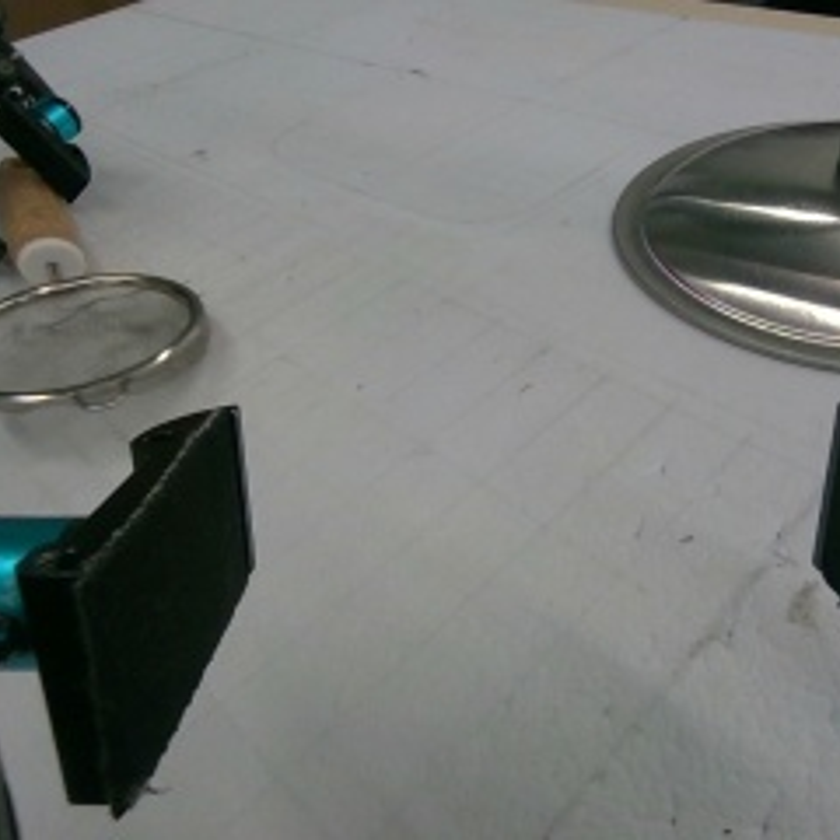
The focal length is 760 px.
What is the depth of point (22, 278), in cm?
26.3
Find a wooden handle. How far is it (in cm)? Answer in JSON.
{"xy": [40, 229], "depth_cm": 26.2}
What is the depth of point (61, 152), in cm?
28.8
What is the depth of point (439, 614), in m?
0.150
